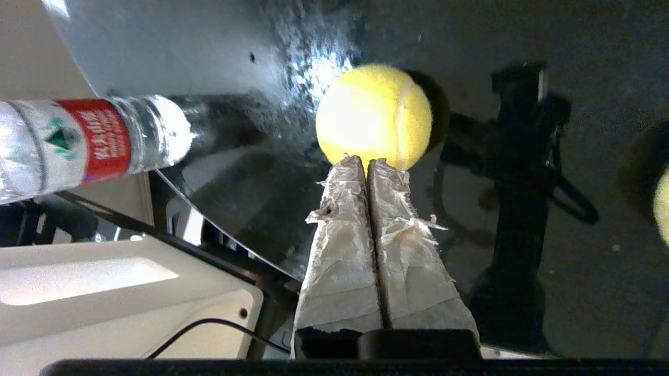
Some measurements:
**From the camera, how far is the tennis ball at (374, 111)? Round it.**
~18 centimetres

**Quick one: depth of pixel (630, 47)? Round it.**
~17 centimetres

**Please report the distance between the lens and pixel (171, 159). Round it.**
~30 centimetres

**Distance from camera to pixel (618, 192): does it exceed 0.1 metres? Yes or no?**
yes

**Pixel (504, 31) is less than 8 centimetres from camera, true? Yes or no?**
no

